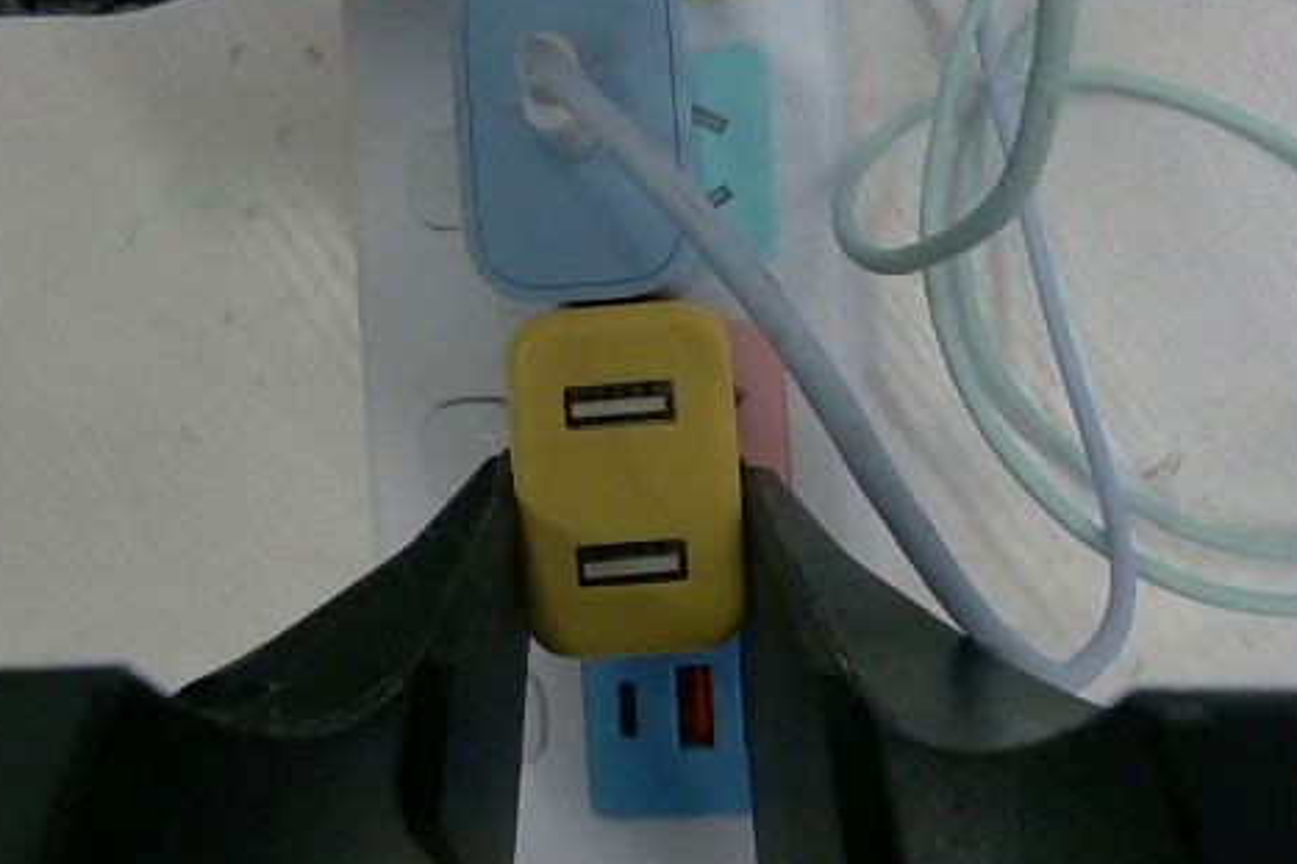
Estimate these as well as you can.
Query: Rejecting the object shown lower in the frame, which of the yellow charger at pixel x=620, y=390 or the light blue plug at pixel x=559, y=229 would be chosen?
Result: The light blue plug.
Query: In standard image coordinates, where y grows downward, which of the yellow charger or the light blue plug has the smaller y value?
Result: The light blue plug.
